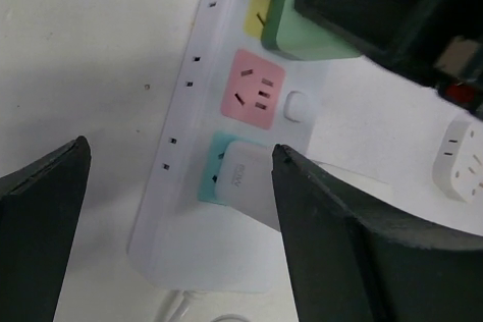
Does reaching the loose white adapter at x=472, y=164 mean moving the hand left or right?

That's right.

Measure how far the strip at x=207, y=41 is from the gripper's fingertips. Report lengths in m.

I'd put it at 0.064 m.

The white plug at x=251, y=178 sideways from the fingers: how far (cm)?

Roughly 3.0 cm to the right for the white plug at x=251, y=178.

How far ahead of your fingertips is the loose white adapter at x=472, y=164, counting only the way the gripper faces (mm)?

Roughly 103 mm ahead of the tips.

